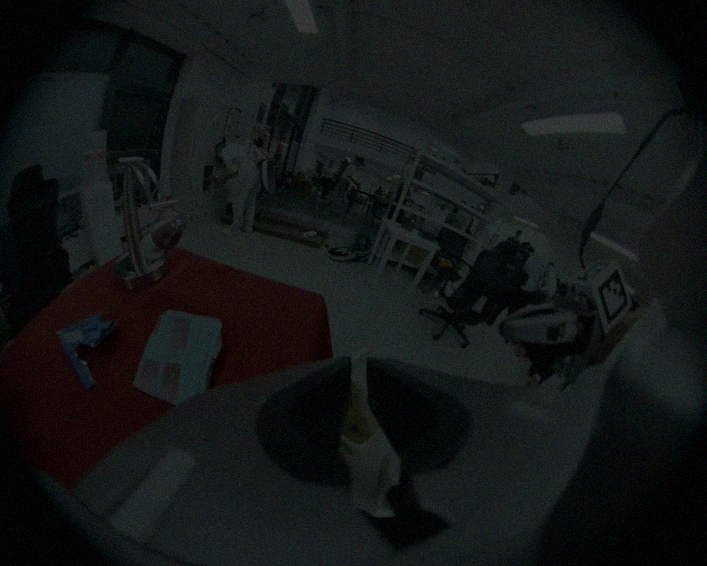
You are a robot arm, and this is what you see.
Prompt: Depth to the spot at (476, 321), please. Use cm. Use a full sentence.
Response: The estimated depth of the spot at (476, 321) from the camera is 134 cm.

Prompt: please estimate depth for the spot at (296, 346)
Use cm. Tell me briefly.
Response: The scene depth at the spot at (296, 346) is 26 cm.

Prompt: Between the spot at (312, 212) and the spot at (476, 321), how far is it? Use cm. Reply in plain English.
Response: Straight-line distance, the spot at (476, 321) to the spot at (312, 212): 332 cm.

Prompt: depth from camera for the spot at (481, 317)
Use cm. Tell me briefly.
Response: The scene depth at the spot at (481, 317) is 132 cm.

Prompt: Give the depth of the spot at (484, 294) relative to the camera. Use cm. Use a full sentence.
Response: From where the picture was taken, the spot at (484, 294) is about 124 cm away.

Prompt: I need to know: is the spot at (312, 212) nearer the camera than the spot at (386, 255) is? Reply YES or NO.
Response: NO

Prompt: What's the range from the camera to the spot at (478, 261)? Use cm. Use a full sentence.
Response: In camera coordinates, the spot at (478, 261) has a depth of 118 cm.

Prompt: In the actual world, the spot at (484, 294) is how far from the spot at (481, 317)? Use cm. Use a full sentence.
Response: The straight-line distance between the spot at (484, 294) and the spot at (481, 317) is 25 cm.

